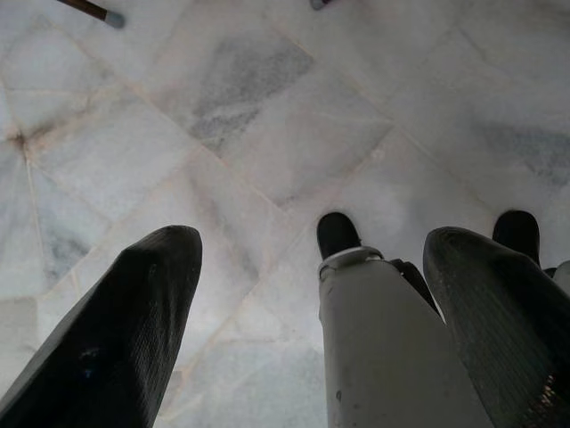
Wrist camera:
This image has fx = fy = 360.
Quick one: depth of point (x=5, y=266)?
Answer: Around 73.7 cm
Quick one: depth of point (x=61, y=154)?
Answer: Around 71.8 cm
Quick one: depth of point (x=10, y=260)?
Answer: Around 73.6 cm
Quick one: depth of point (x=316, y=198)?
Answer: Around 66.7 cm
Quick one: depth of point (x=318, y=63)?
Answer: Around 66.5 cm
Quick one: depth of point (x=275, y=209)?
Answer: Around 67.5 cm
